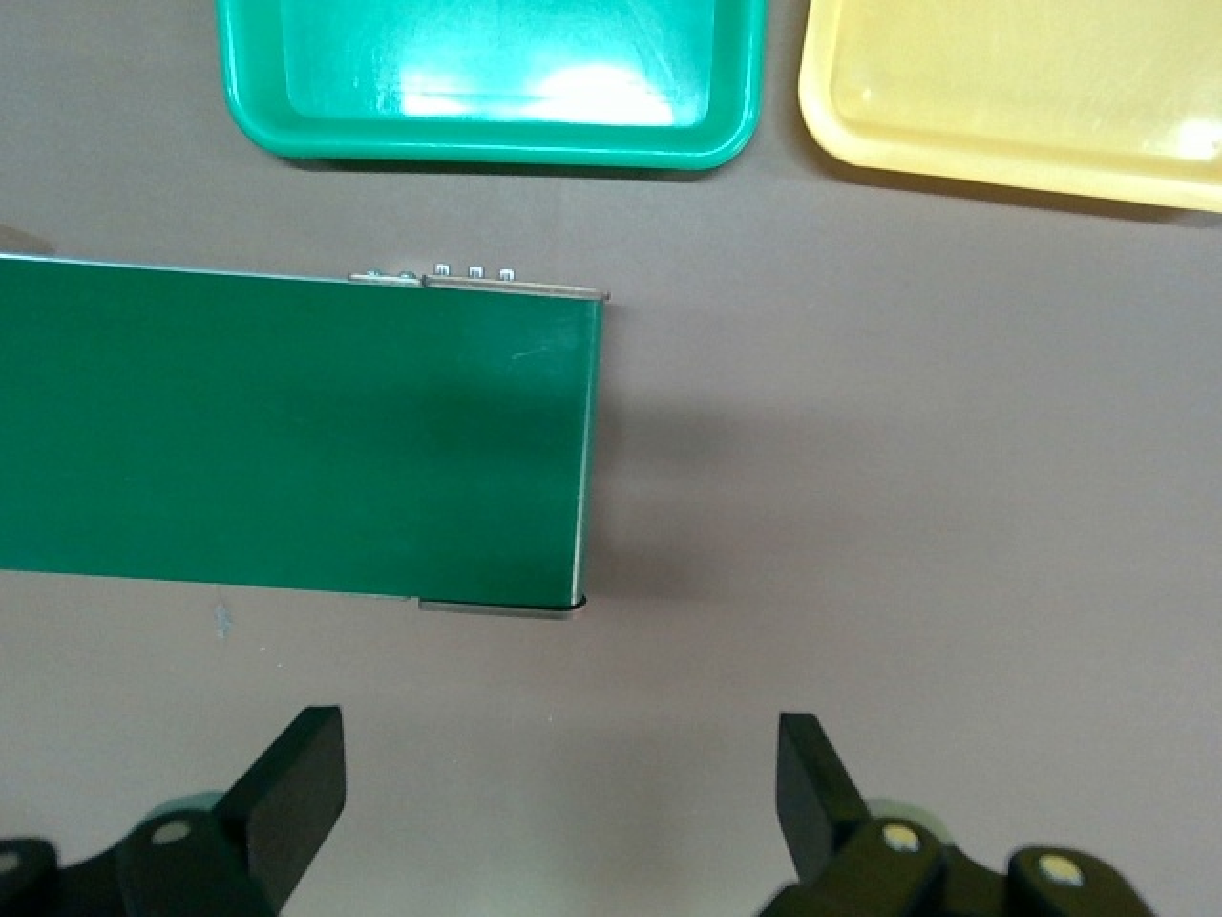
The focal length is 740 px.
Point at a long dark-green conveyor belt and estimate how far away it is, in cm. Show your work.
Position in the image: (285, 440)
Endpoints: (281, 586), (303, 278)
Span in the image = √((303 − 281)² + (586 − 278)²) = 309 px
True span ≈ 14.7 cm
Distance from the camera = focal length × true span ÷ span in the image = 740 × 14.7 ÷ 309 = 35.2 cm
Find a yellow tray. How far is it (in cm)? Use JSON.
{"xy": [1012, 94], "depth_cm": 36.9}
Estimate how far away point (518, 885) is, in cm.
49.6
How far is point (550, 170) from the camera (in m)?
0.378
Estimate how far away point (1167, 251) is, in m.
0.391
